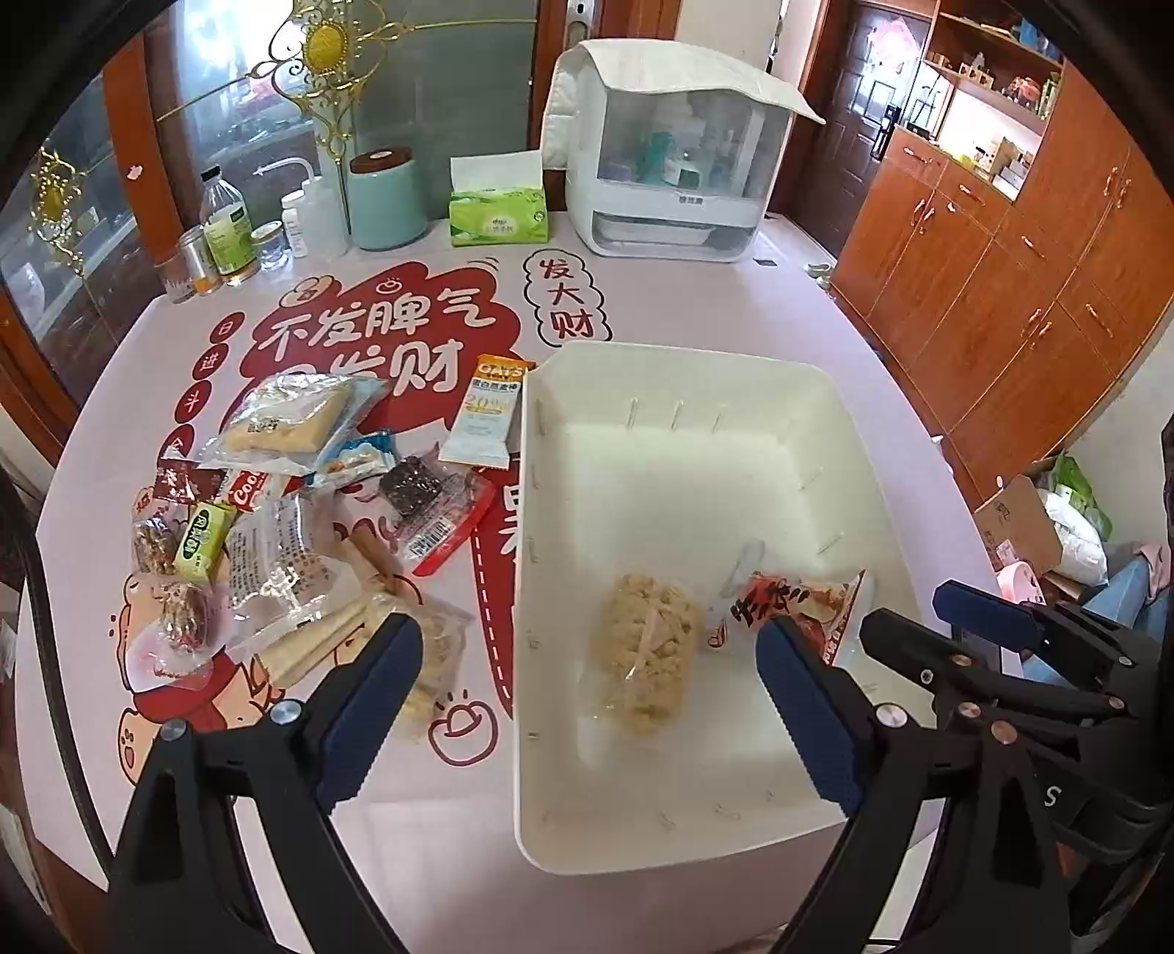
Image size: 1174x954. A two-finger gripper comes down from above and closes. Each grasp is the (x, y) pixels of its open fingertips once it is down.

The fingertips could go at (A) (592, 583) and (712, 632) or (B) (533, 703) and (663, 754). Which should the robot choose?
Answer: A

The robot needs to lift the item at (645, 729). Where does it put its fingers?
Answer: [[576, 640], [696, 674]]

